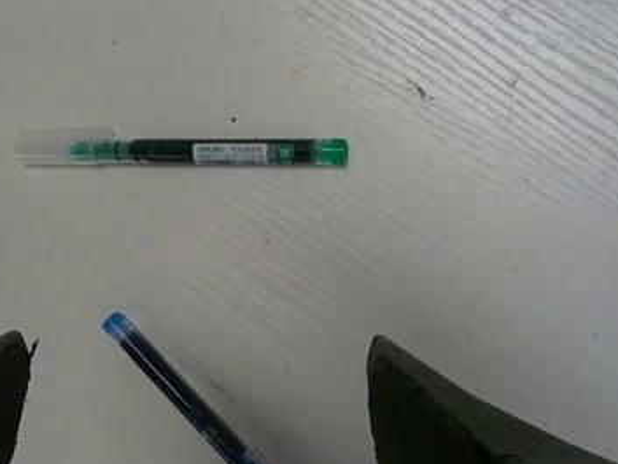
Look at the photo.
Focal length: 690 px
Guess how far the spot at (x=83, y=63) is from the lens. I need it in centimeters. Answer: 28.2 centimeters.
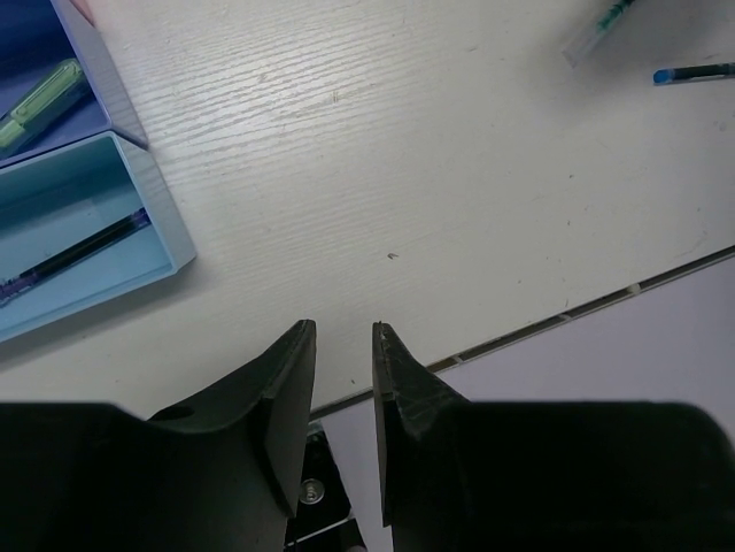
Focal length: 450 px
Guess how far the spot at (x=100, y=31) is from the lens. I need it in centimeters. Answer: 26.8 centimeters.
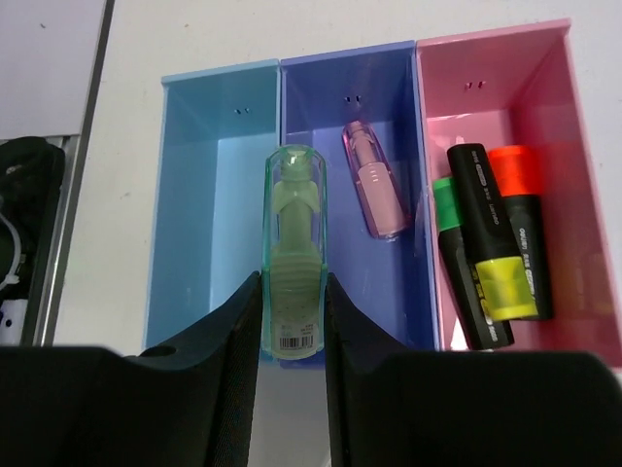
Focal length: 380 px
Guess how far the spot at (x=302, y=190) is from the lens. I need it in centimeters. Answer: 13.0 centimeters.
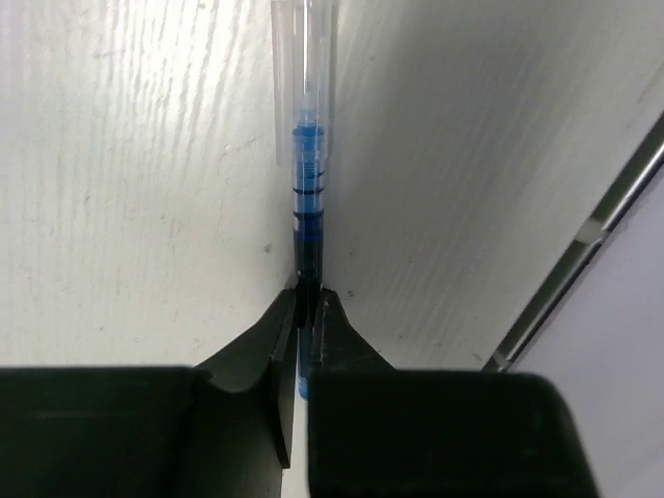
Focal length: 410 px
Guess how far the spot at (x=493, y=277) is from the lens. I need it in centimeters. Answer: 14.9 centimeters.
